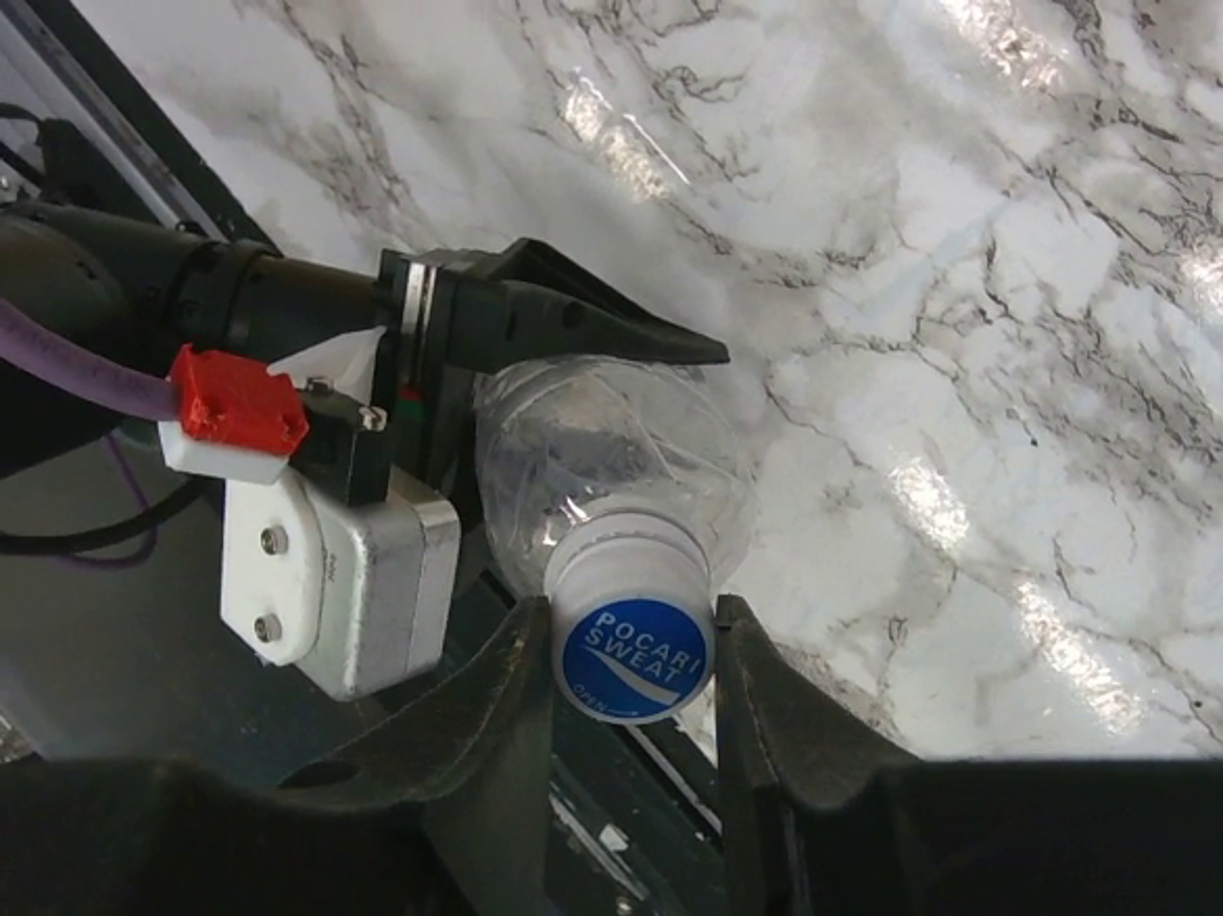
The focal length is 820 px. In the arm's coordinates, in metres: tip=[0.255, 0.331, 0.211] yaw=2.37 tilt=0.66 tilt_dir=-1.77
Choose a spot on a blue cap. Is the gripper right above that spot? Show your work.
Blue cap: pixel (635, 660)
Going straight down, the gripper lands at: (639, 613)
Offset right in the picture: about 0.004 m
Offset up in the picture: about -0.003 m
Picture right, in the arm's axes = (cos(yaw), sin(yaw)) = (cos(2.37), sin(2.37)) = (-0.717, 0.697)
Picture up, in the arm's axes = (-sin(yaw), cos(yaw)) = (-0.697, -0.717)
Move = offset right * picture right + offset up * picture up = 0.004 * (-0.717, 0.697) + (-0.003) * (-0.697, -0.717) = (-0.001, 0.005) m
New position = tip + move = (0.255, 0.331) + (-0.001, 0.005) = (0.254, 0.336) m
Distance to move = sqrt((-0.001)^2 + 0.005^2) = 0.005 m
Lined up (within 0.02 m)? 0.005 < 0.02, so yes
